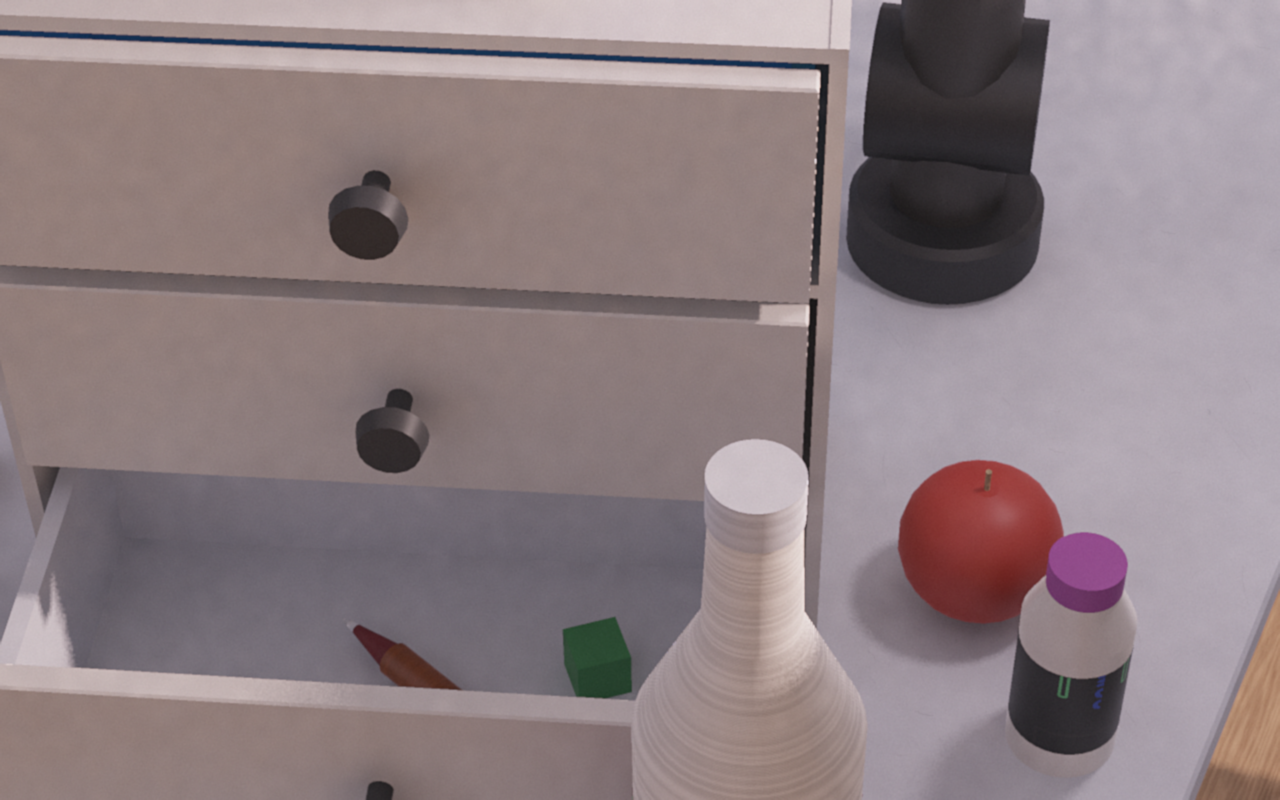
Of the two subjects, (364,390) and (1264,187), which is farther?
(1264,187)

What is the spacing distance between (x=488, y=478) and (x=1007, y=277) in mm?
347

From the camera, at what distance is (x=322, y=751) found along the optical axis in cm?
96.6

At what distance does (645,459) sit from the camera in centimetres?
99.0

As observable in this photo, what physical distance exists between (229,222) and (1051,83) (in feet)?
1.929

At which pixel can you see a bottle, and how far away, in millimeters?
[1072,659], 998 millimeters

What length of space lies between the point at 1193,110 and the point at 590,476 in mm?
504

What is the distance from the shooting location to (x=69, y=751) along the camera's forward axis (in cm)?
97.9

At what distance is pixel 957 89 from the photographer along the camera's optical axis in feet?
3.852

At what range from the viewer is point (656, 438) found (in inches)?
38.65

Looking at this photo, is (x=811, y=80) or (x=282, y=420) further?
(x=282, y=420)

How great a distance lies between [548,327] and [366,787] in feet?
0.621

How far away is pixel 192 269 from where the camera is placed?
940mm

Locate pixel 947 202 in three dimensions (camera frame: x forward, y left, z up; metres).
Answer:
(1.226, -0.145, 0.093)

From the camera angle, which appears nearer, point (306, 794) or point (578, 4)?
point (578, 4)

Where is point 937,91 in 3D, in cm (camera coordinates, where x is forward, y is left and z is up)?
(117.9, -13.5, 14.0)

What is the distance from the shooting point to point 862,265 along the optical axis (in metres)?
1.259

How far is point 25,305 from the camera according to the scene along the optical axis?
0.960m
